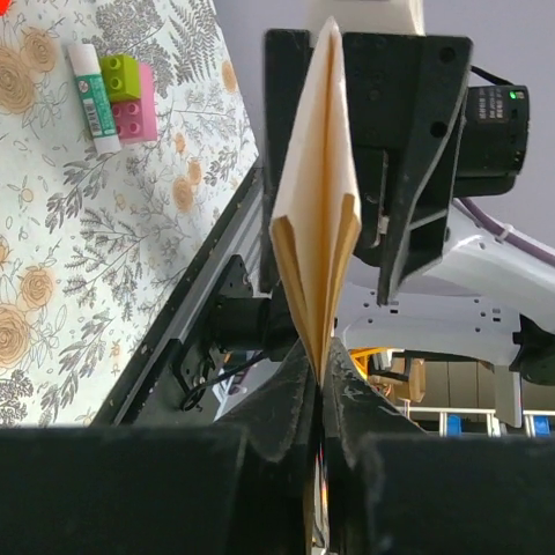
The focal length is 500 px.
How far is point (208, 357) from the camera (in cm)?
55.8
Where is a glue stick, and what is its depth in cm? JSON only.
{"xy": [87, 69], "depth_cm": 38.4}
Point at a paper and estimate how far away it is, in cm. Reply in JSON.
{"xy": [315, 226], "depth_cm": 11.0}
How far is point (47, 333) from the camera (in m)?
0.357
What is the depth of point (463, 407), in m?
4.344
